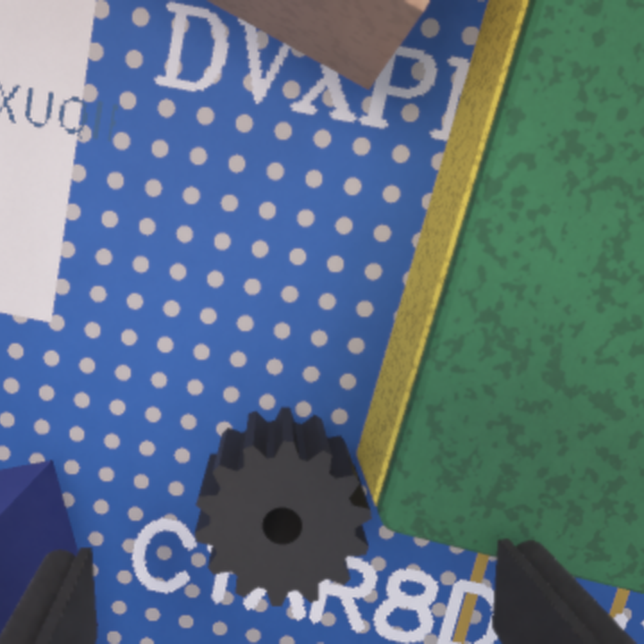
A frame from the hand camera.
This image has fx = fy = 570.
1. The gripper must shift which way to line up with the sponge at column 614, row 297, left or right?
Right, no doubt.
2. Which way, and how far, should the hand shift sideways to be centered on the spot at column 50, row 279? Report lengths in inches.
Just about 2.2 in to the left.
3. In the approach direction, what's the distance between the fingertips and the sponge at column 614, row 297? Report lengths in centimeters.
0.5 cm in the pointing direction.
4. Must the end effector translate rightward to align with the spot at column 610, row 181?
yes
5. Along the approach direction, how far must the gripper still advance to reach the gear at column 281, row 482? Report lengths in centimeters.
1.9 cm ahead.
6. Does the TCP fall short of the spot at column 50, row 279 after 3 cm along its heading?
yes
